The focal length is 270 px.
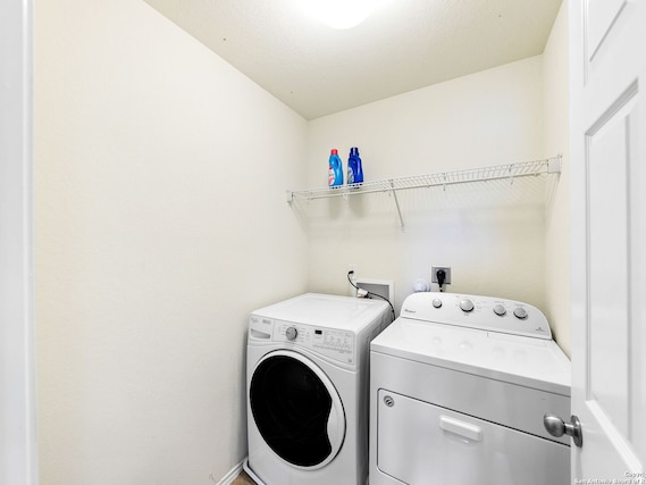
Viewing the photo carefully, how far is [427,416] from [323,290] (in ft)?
4.10

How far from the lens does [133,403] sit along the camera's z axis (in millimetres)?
1069

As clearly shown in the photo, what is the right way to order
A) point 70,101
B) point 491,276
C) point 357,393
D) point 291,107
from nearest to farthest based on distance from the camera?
point 70,101
point 357,393
point 491,276
point 291,107

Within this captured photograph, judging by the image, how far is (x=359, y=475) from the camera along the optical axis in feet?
4.24

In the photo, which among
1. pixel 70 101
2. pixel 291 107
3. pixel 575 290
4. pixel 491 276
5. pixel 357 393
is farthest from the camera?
pixel 291 107

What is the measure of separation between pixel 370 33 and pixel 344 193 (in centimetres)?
94

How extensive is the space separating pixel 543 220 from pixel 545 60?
85 centimetres

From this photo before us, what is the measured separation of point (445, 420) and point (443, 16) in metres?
1.75

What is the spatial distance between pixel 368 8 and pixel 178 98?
94 centimetres

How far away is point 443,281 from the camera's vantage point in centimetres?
177

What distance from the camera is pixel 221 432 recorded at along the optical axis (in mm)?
1467

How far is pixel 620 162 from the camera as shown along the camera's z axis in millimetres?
542

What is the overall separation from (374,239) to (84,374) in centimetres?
174

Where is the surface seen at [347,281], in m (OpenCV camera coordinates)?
(0.19, 0.30, 2.14)

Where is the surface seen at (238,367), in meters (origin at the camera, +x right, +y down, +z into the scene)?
(-0.51, 0.75, 1.58)

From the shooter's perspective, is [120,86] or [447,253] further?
[447,253]

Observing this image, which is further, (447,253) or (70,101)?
(447,253)

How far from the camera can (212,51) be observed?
56.9 inches

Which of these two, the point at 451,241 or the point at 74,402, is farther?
the point at 451,241

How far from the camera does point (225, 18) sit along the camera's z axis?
123 centimetres

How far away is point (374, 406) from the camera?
1227 mm

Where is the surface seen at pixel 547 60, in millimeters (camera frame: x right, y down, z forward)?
(1150, -937, 1456)

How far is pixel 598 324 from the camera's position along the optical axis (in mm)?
625
